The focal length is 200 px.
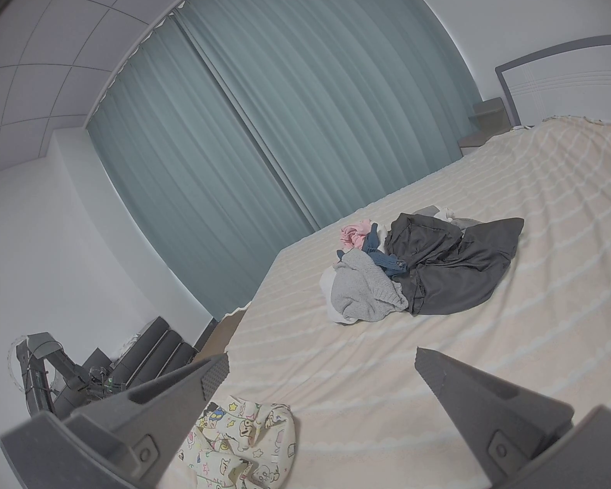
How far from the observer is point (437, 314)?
34.2 cm

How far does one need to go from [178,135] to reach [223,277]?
1.41m

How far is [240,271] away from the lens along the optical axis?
1.96 m

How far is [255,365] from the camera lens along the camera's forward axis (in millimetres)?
531

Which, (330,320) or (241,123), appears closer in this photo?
(330,320)

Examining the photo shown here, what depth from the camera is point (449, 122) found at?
3.934 ft

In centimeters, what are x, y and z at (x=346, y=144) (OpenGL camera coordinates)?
(29.4, 73.1, -136.4)

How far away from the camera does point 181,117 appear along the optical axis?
138.9 centimetres

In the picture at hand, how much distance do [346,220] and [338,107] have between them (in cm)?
82.6

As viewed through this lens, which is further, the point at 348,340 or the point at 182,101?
the point at 182,101

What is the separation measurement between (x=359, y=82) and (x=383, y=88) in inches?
6.81

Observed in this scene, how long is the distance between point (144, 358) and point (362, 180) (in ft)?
7.79

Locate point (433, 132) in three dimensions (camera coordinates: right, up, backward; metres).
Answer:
(0.952, 0.861, -1.236)

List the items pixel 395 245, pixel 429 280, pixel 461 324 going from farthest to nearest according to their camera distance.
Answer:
1. pixel 395 245
2. pixel 429 280
3. pixel 461 324

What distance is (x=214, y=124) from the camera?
55.36 inches

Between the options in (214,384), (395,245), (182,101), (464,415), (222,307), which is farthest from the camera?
(222,307)

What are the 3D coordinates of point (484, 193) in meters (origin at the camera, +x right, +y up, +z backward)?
(0.653, 0.198, -0.563)

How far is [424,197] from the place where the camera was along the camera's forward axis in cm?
84.4

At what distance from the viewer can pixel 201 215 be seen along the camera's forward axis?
173.7 centimetres

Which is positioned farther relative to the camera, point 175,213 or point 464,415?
point 175,213

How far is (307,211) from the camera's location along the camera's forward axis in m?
1.58

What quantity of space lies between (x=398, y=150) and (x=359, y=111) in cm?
40.1

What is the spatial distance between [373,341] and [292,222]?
1371 mm
